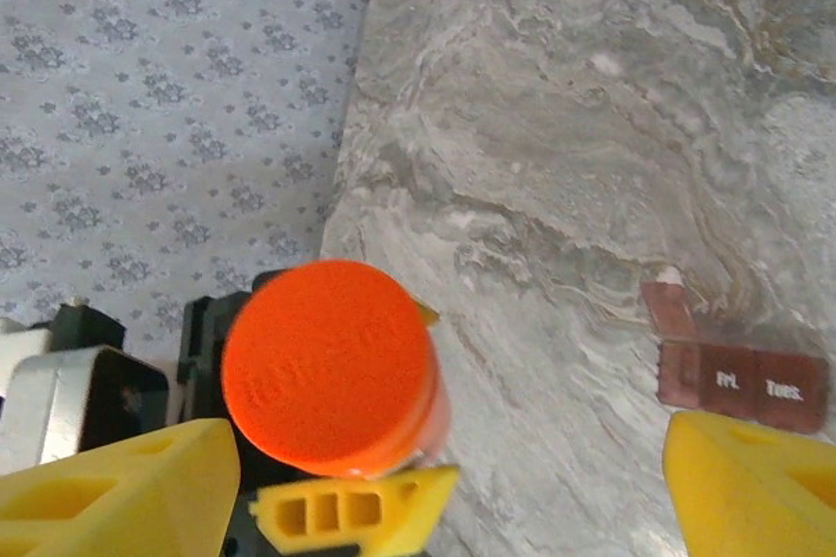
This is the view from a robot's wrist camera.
Question: Determine if the end effector, advanced 1 cm along its pointing direction, would still be short of the orange cap at [330, 360].
Answer: yes

Question: Is the orange cap at [330, 360] right of the gripper or left of it? Tell me briefly.
Answer: I'd say left.

